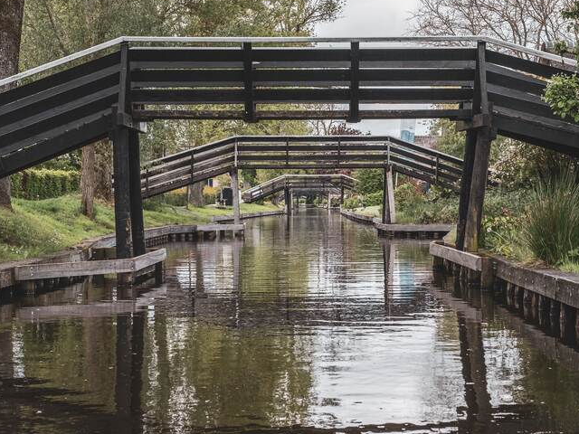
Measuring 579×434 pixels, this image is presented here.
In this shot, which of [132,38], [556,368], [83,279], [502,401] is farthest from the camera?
[83,279]

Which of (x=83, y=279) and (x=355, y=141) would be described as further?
(x=355, y=141)

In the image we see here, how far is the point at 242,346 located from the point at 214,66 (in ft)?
21.1

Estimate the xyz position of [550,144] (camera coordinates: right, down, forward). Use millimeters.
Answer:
(4630, -1292, 15199)

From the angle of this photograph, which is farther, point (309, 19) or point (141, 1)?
point (309, 19)

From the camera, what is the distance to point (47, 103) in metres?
14.2

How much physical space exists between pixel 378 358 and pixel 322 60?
23.3 ft

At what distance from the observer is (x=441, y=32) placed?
41177 mm

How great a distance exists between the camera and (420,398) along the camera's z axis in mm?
6846

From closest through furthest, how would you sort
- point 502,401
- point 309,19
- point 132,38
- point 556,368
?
point 502,401 → point 556,368 → point 132,38 → point 309,19

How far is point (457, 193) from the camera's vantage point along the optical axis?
105 feet

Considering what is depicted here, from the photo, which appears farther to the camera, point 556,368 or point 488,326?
point 488,326

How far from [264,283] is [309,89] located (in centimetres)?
356

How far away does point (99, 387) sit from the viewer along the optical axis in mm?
7302

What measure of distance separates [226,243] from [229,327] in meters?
17.8

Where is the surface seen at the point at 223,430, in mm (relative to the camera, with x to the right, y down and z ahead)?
(-452, 1474, 5947)

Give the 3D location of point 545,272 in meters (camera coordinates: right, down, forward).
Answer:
(3.34, 0.73, 11.22)

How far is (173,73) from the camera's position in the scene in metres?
14.3

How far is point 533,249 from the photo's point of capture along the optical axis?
12565mm

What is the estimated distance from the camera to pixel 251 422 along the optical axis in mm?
6160

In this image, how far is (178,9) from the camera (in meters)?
34.1

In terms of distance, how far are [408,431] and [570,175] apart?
8809 millimetres

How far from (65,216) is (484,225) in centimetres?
1326
